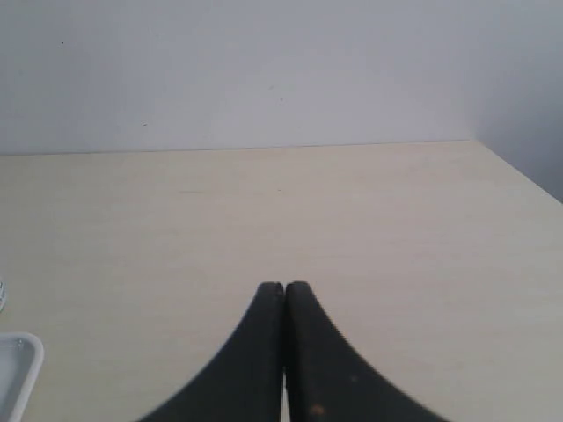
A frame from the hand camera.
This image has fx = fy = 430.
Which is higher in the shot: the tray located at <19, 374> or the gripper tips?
The gripper tips are higher in the shot.

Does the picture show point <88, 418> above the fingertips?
Nope.

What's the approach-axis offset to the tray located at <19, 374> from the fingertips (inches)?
Still 6.1in.

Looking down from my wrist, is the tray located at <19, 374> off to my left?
Yep

